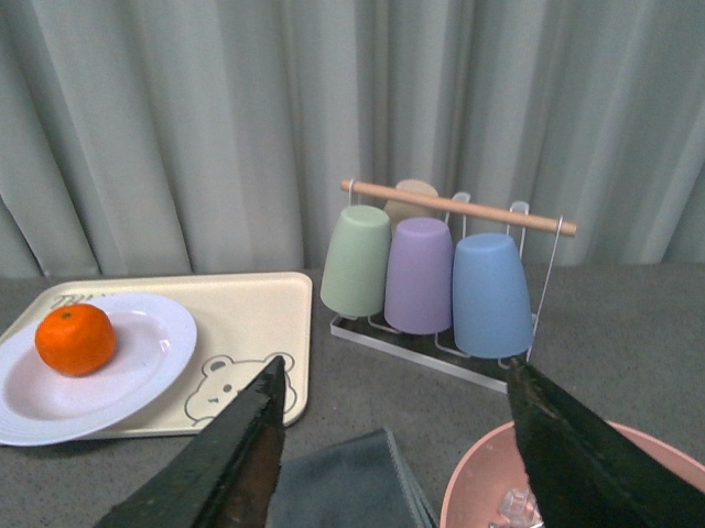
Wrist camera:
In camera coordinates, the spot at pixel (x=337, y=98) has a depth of 56 centimetres.
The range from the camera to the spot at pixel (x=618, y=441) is 7 centimetres.
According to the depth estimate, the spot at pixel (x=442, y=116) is 58 centimetres from the camera.
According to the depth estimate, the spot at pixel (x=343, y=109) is 57 centimetres from the camera.
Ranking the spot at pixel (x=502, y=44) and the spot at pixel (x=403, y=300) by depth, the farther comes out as the spot at pixel (x=502, y=44).
